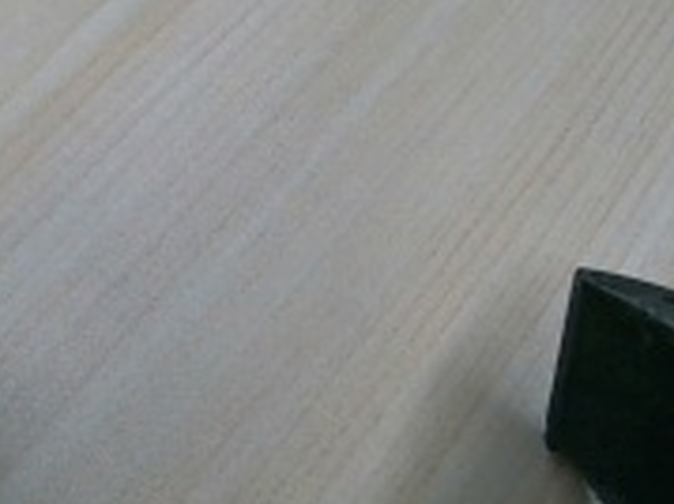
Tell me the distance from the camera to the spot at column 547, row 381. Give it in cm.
11.7
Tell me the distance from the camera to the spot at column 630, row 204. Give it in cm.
13.3
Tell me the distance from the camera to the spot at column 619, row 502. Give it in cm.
9.0
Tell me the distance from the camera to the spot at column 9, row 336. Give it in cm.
10.4
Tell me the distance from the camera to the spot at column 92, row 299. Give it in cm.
10.9
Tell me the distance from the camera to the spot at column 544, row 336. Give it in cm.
12.0
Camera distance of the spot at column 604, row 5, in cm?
15.3
